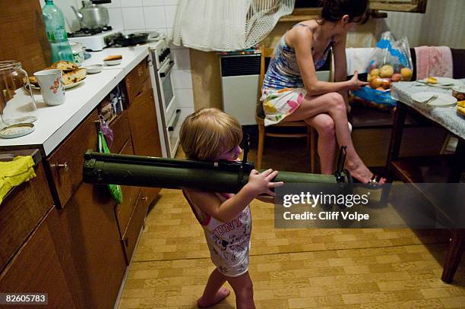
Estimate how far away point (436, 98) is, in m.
1.525
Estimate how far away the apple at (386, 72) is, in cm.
216.0
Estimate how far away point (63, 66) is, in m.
1.317
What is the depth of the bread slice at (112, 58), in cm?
168.8
